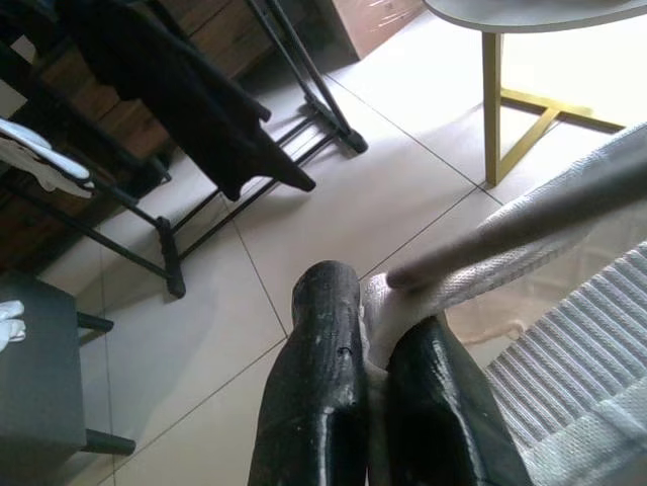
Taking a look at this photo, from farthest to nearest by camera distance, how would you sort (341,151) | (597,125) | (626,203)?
(341,151)
(597,125)
(626,203)

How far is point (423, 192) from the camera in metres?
0.909

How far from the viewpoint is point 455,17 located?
0.534 meters

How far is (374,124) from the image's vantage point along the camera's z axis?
1.091m

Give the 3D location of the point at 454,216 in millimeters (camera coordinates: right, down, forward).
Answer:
(275, -54, 850)

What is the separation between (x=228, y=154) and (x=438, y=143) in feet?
1.614

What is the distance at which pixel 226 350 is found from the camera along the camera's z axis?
0.930 m

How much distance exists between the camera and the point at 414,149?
0.981 m

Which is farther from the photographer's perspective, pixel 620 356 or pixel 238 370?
pixel 238 370

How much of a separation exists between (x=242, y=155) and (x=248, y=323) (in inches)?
15.29

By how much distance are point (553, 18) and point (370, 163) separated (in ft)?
1.951

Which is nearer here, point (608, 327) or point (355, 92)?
point (608, 327)

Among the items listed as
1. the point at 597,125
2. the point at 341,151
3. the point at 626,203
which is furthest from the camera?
the point at 341,151

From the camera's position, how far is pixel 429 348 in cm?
6.1

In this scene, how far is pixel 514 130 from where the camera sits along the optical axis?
883mm

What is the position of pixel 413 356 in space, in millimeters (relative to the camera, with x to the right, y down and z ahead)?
(14, 17, 61)

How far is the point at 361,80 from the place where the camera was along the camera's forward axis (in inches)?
48.09

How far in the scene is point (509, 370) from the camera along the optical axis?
93 mm

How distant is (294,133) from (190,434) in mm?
813

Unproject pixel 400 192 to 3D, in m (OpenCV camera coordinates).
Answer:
(0.178, -0.113, 0.936)

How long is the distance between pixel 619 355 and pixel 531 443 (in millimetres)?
28

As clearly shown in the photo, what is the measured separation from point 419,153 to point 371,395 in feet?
3.156

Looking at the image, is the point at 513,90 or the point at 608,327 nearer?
the point at 608,327
